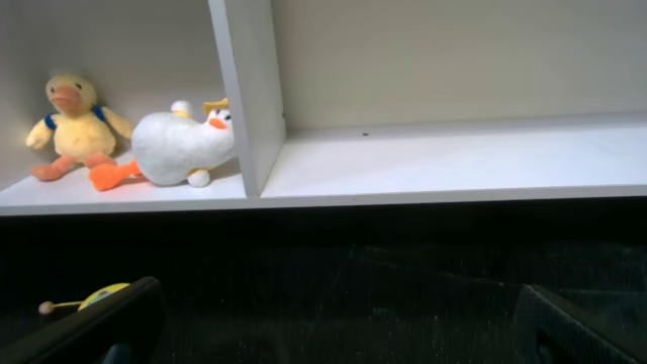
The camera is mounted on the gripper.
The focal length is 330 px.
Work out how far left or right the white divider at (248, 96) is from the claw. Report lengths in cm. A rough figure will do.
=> Roughly 7 cm to the left.
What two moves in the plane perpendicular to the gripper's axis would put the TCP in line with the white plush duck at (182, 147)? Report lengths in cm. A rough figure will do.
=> To center the white plush duck at (182, 147) on the tool axis, the gripper moves 14 cm to the left and 5 cm down.
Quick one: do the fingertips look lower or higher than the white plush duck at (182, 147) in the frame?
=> In the frame, the fingertips appear lower than the white plush duck at (182, 147).
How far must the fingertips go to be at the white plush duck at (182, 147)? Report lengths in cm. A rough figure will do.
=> I'd put it at 28 cm.
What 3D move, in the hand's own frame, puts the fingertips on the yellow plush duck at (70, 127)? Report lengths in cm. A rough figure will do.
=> You'd move 32 cm to the left, 6 cm down and 31 cm forward.
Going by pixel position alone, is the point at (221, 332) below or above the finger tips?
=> In the picture, the point at (221, 332) is below the finger tips.
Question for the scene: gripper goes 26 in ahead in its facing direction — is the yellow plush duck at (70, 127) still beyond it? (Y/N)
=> N
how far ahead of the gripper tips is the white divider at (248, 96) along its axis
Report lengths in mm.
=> 223 mm in the pointing direction.
